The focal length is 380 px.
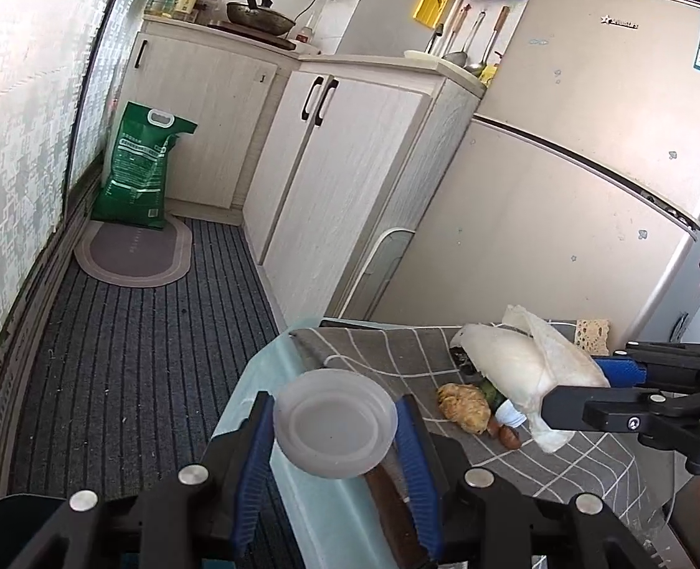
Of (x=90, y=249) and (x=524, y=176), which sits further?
(x=90, y=249)

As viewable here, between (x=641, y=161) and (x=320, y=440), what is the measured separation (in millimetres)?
448

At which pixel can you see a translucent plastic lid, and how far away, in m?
(334, 423), 0.109 m

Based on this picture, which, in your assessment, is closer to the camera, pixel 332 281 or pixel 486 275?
pixel 486 275

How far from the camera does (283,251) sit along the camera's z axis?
3.323ft

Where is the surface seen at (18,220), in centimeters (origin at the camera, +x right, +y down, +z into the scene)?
(-56.1, -12.0, 46.3)

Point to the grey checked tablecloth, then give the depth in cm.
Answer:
(574, 473), 21.8 cm

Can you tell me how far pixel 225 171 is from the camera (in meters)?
1.366

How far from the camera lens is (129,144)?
3.537 feet

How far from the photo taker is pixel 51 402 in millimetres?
515

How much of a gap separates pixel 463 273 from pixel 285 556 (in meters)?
0.525

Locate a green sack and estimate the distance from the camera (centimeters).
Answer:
(138, 167), 110.9 centimeters

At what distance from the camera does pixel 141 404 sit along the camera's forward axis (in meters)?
0.625

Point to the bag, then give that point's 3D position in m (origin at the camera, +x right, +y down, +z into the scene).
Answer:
(530,367), at (0.073, 0.032, 0.139)

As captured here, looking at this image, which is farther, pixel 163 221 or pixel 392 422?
pixel 163 221

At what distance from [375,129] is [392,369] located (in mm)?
571

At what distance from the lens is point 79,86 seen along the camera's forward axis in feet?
2.020

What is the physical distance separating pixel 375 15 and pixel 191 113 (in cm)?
79.4

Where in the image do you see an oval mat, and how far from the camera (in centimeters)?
(132,255), 102.4 centimeters

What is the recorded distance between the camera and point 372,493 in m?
0.179

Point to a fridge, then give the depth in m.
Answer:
(586, 174), 0.388 m

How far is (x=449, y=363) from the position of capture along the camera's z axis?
295 mm

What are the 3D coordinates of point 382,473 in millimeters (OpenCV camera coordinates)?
(18, 98, 182)
